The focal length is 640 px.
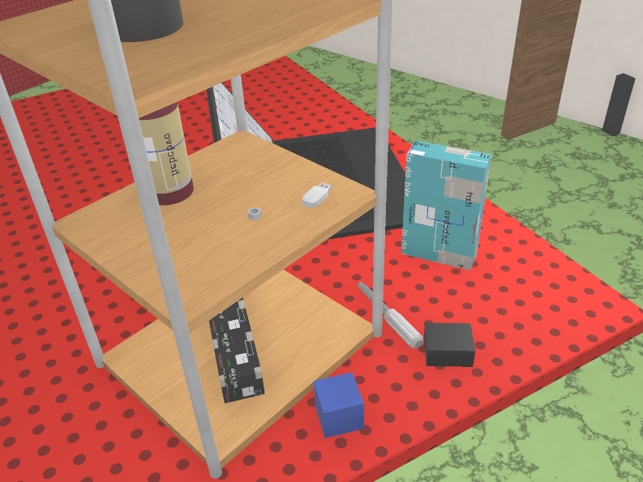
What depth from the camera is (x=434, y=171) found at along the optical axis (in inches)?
32.30

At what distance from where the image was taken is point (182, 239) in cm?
62.0

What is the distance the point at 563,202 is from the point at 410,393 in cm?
210.9

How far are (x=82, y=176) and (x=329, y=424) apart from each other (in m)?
0.699

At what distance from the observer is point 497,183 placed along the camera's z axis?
2.735 m

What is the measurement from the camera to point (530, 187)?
270.2cm

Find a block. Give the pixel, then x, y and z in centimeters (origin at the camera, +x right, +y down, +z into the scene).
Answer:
(448, 344), at (15.0, 12.2, 74.8)

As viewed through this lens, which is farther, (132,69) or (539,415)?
(539,415)

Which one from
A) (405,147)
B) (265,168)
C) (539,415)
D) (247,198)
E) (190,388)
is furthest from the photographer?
(539,415)

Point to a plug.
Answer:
(316, 195)

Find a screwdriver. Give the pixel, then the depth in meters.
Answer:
(396,322), 0.793 meters

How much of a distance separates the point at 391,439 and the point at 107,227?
37.0 cm

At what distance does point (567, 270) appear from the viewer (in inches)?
34.84

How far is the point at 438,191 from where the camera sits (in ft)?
2.742

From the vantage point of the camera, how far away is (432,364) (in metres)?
0.757

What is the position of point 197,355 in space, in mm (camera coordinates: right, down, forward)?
(-150, 138, 769)

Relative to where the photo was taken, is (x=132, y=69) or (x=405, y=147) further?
(x=405, y=147)

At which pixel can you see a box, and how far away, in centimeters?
[236, 354], 71.4 centimeters

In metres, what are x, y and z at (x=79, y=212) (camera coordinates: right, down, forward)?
(-0.252, -0.030, 0.663)

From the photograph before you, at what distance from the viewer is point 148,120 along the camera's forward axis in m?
0.607

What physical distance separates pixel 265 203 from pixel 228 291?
13.5cm
